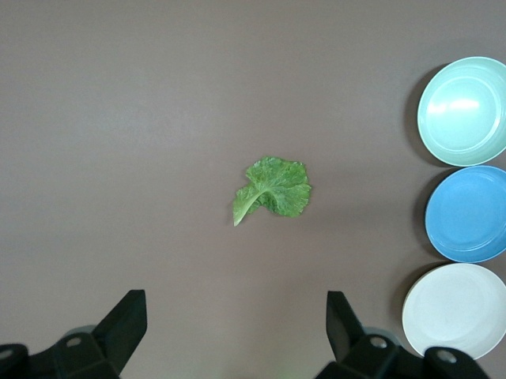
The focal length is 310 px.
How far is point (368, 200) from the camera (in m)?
0.619
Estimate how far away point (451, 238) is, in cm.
62.5
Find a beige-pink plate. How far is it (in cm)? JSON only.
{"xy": [455, 310], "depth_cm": 65.1}
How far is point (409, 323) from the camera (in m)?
0.646
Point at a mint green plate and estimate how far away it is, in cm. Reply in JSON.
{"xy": [462, 110], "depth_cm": 58.1}
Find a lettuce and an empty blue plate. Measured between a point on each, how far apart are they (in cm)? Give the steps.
Lettuce: at (273, 189), depth ≈ 59.5 cm
Empty blue plate: at (470, 214), depth ≈ 61.7 cm
Gap across the image ≈ 40.7 cm
Depth gap = 61.7 - 59.5 = 2.2 cm
Straight-line distance = √(gap across the image² + depth gap²) = √(40.7² + 2.2²) = 40.8 cm
